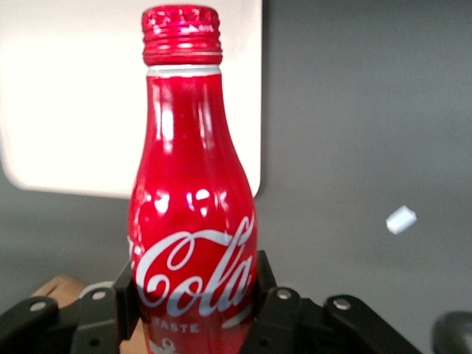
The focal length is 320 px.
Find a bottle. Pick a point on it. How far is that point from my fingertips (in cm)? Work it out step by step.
Where the fingertips would meet: pixel (196, 265), depth ≈ 15.5 cm
Bottle: pixel (192, 225), depth ≈ 10.7 cm
Ahead = object depth - fingertip depth = 10.7 - 15.5 = -4.8 cm
Right of the fingertips ≈ 0.2 cm
Down from the fingertips ≈ -3.0 cm
Total distance = √(ahead² + right² + down²) = √((-4.8)² + 0.2² + (-3.0)²) = 5.7 cm
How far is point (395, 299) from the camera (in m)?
0.38
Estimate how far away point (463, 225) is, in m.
0.34
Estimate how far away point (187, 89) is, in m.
0.10
